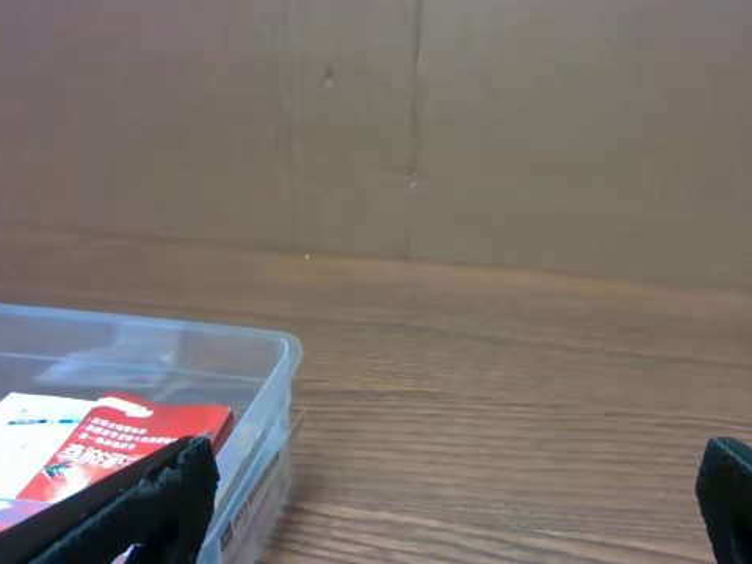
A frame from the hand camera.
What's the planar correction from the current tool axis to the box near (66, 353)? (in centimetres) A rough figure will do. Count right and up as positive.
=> (-24, -10)
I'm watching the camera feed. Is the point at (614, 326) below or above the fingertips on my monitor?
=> above
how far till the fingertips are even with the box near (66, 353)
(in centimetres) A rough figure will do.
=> 19
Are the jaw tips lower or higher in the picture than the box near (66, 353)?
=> lower
